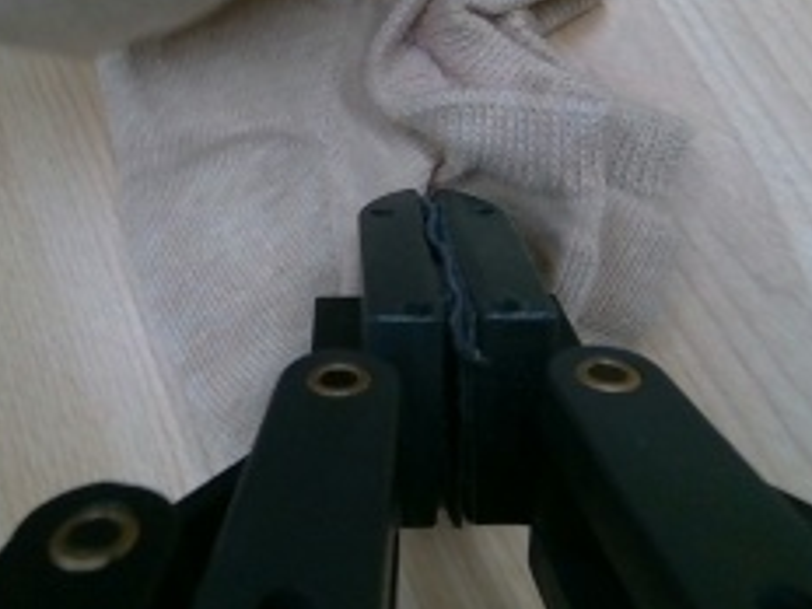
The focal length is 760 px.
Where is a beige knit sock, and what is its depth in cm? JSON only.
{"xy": [372, 82], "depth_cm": 10.6}
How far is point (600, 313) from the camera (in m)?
0.099
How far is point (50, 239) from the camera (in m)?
0.131
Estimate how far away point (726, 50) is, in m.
0.121
